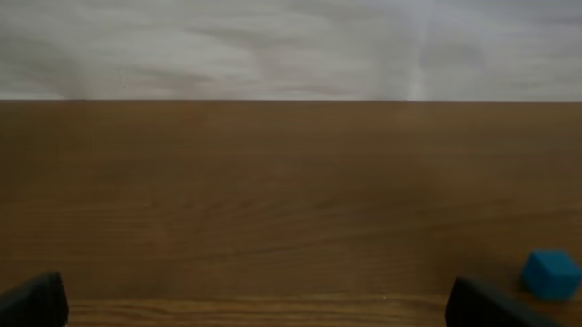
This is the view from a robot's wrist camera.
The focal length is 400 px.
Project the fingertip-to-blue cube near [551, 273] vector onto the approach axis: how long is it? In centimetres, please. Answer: Roughly 16.9 centimetres
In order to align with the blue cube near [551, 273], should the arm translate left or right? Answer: Right
